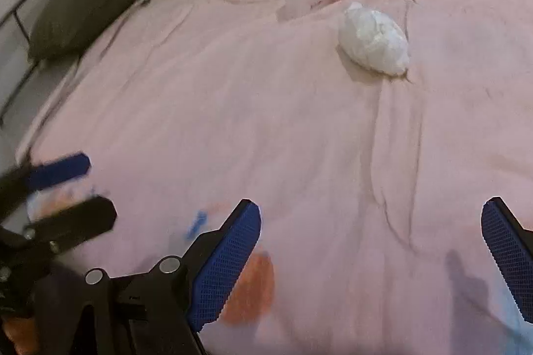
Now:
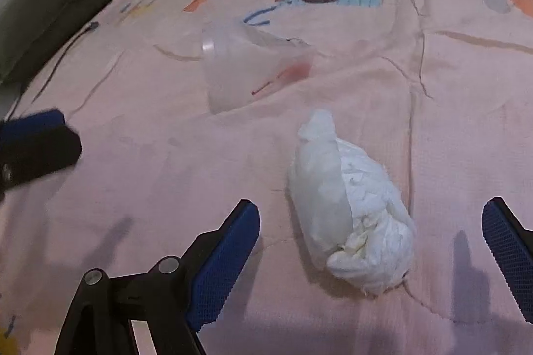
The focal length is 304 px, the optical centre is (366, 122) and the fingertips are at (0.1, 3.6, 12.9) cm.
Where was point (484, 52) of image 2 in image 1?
out of view
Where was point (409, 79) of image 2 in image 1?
out of view
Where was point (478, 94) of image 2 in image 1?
[446, 1]
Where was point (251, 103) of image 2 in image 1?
[309, 14]
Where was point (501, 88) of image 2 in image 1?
[464, 1]
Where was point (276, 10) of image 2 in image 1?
out of view
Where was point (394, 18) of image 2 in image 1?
out of view
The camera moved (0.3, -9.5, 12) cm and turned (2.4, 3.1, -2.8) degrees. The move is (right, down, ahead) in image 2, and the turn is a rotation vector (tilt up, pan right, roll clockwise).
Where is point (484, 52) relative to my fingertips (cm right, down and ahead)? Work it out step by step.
Same point in image 1: out of view, so can't triangulate
Depth ~ 22.4 cm
Right of the camera ~ 9.3 cm
Down from the camera ~ -5.5 cm
From the fingertips = (right, down, depth) - fingertips = (9.3, -5.5, 22.4) - (0.1, 3.6, 12.9) = (9.2, -9.1, 9.5) cm
Between the fingers? no
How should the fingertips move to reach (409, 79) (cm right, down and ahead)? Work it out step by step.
Same point in image 1: out of view, so can't triangulate
Depth ~ 20.4 cm
Right of the camera = (x - centre x) * depth / focal length = (409 - 366) * 20.4 / 304 = 2.9 cm
Down from the camera = (y - centre y) * depth / focal length = (79 - 122) * 20.4 / 304 = -2.9 cm
From the fingertips = (right, down, depth) - fingertips = (2.9, -2.9, 20.4) - (0.1, 3.6, 12.9) = (2.8, -6.5, 7.5) cm
Between the fingers? no
